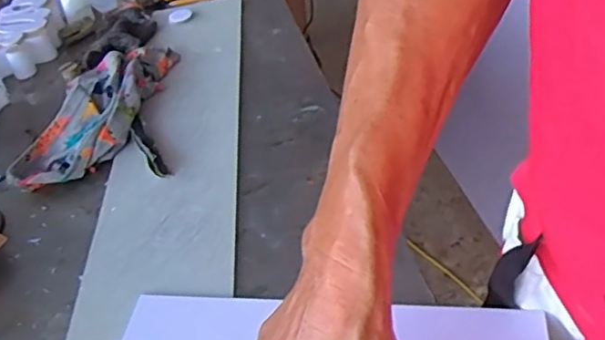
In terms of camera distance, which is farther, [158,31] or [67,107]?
[158,31]

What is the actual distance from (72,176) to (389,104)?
43.9 cm

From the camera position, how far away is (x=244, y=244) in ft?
1.810

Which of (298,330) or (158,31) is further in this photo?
(158,31)

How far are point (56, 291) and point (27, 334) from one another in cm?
4.8

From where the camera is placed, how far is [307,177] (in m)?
0.612

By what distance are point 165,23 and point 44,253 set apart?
17.42 inches

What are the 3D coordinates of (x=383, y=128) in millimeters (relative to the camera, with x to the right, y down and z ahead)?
(39, -20, 311)

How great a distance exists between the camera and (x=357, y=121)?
31.7 cm

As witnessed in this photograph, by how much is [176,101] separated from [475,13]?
482 mm

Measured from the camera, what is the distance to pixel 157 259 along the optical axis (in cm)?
54.7

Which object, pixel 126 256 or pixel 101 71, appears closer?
pixel 126 256

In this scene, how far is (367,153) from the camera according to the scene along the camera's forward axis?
30.6cm

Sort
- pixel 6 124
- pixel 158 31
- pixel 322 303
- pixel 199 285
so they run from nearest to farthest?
pixel 322 303 → pixel 199 285 → pixel 6 124 → pixel 158 31

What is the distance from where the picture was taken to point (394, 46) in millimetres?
318

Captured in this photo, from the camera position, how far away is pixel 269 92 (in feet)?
2.417

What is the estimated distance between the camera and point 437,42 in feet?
1.055

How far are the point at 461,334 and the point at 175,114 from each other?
1.372 ft

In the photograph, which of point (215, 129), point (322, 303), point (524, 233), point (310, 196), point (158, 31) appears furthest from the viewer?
point (158, 31)

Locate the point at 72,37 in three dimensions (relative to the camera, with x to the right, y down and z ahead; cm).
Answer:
(-34.2, -19.7, 91.7)

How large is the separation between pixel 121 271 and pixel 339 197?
29.7 centimetres

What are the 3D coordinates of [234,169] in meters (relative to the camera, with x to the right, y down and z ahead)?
(-0.069, -0.001, 0.631)

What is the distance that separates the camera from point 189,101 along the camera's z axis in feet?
2.425
